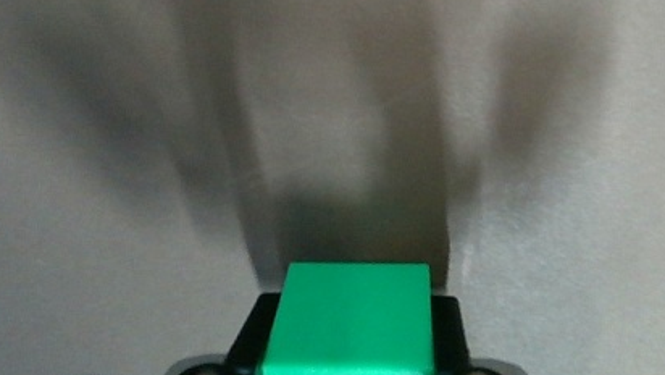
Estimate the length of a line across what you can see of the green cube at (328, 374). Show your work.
True size ≈ 3.3 cm
Edges: (262, 374), (434, 374)
Size in the image = 434 - 262 = 172 px
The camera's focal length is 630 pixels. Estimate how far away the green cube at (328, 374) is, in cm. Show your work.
Distance = focal length × true size / size in the image = 630 × 3.3 / 172 = 12.1 cm
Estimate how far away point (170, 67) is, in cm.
13.7
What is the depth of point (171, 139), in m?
0.145
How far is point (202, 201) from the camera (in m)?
0.151
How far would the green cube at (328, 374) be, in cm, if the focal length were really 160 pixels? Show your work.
Distance = focal length × true size / size in the image = 160 × 3.3 / 172 = 3.1 cm
